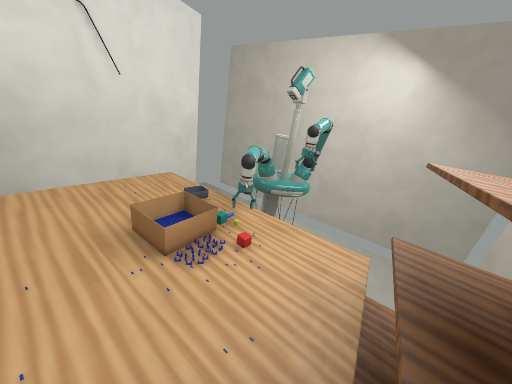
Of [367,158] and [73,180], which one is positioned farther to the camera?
[367,158]

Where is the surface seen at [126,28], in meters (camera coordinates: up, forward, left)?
(1.567, 1.789, 1.241)

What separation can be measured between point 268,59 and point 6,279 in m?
3.38

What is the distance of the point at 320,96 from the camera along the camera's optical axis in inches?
101.16

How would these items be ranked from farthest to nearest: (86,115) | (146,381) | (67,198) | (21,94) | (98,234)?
(86,115) > (21,94) > (67,198) > (98,234) > (146,381)

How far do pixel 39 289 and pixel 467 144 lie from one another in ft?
10.60

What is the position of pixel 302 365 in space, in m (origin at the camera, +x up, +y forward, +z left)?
(-0.465, 0.501, -0.125)

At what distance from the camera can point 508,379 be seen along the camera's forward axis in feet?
1.12

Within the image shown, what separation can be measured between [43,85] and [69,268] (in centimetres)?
172.7

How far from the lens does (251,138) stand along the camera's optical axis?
3340 mm

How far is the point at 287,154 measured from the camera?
58.30 inches

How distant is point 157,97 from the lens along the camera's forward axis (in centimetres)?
220.8

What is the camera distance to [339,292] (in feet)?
2.46

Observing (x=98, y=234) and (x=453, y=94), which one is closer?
(x=98, y=234)

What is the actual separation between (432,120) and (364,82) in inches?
33.38

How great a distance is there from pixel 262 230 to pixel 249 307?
494 mm

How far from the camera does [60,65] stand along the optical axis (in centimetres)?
152.8

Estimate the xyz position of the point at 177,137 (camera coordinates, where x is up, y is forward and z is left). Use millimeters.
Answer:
(753, 2580, 1085)

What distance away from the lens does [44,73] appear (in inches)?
58.03

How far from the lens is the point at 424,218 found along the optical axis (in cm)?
222.8

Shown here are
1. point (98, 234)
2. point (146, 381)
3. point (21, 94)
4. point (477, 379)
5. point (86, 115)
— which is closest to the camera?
point (477, 379)

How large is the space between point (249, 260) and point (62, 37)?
225.8 cm

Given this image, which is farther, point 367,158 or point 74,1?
point 367,158
